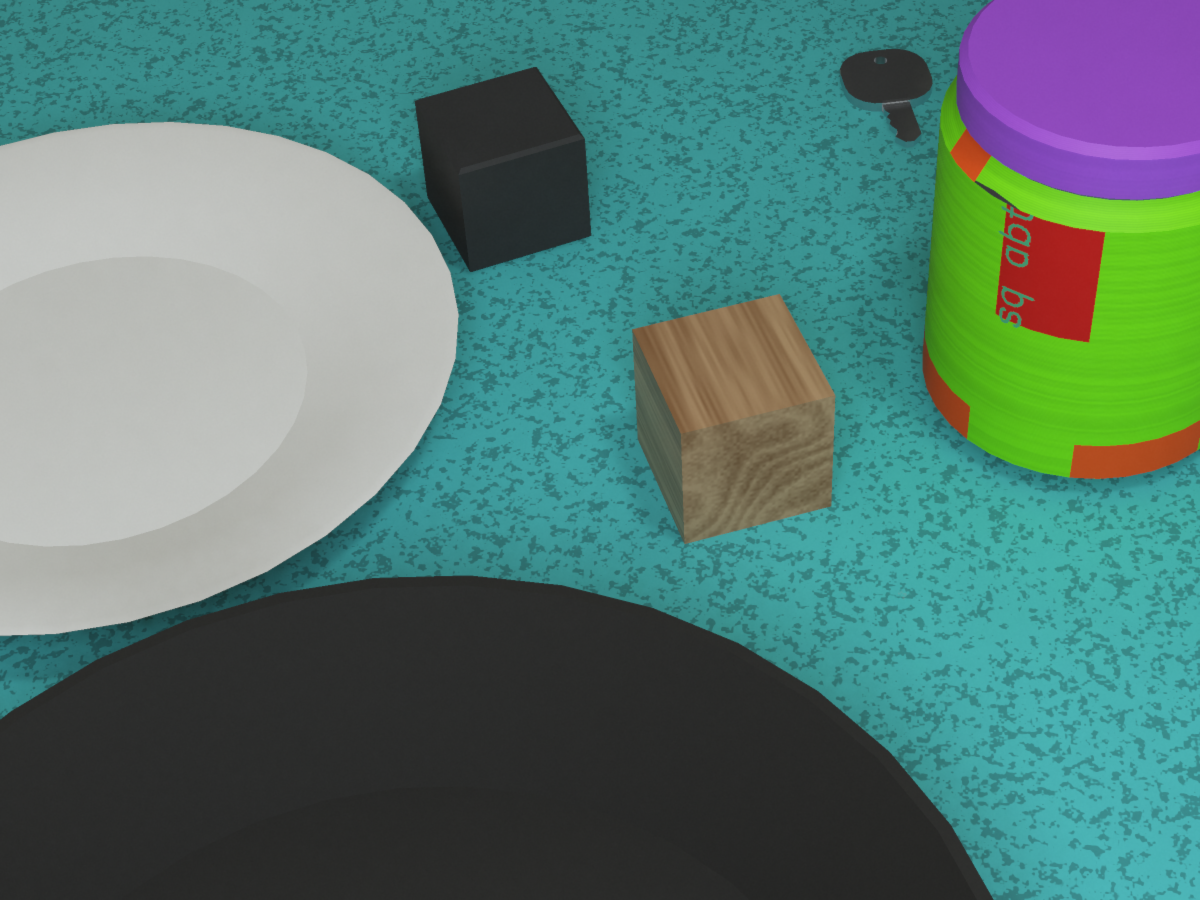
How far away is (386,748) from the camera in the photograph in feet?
1.632

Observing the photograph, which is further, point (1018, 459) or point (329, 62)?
point (329, 62)

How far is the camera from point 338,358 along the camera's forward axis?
59.6cm

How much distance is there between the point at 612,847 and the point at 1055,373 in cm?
15.6

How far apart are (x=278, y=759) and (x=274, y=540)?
0.064m

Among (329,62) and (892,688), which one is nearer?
(892,688)

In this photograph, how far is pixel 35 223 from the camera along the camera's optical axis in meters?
0.639

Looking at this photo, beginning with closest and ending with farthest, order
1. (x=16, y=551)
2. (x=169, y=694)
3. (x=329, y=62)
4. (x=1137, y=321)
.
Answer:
(x=169, y=694), (x=1137, y=321), (x=16, y=551), (x=329, y=62)

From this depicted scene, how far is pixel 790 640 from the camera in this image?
53.0 centimetres

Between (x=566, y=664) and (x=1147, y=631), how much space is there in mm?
142

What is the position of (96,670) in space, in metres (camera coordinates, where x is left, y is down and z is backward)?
(0.108, 0.047, -0.475)

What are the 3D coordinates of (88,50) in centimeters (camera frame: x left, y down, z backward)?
(16.4, -12.8, -71.5)

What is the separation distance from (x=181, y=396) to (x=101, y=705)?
136mm

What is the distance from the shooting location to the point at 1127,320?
1.693ft

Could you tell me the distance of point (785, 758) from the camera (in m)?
0.466

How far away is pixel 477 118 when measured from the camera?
2.030ft

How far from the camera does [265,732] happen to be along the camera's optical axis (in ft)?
1.613
